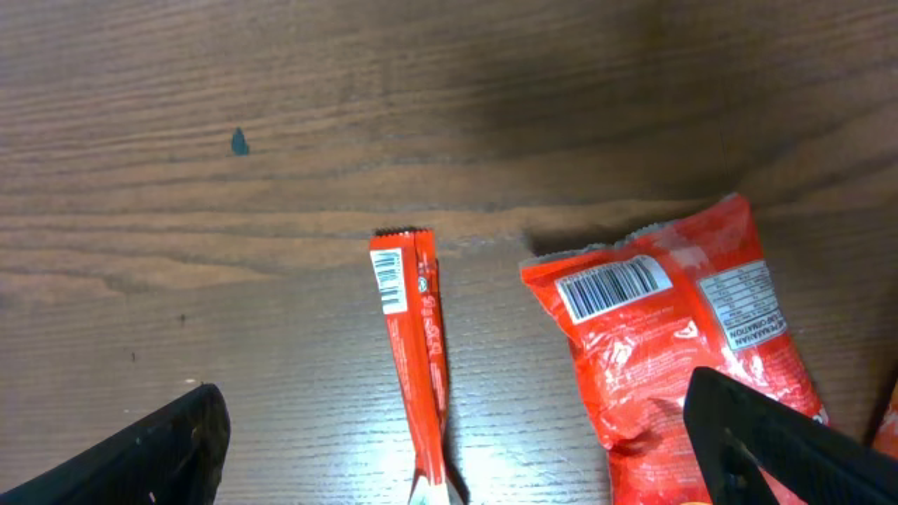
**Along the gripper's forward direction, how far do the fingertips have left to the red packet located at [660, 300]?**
Approx. 0.092 meters

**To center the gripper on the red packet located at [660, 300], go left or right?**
Right

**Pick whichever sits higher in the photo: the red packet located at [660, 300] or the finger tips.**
The red packet located at [660, 300]

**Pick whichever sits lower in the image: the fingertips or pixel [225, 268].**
The fingertips

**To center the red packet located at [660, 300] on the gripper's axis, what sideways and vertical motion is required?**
Right: 0.089 meters; down: 0.026 meters

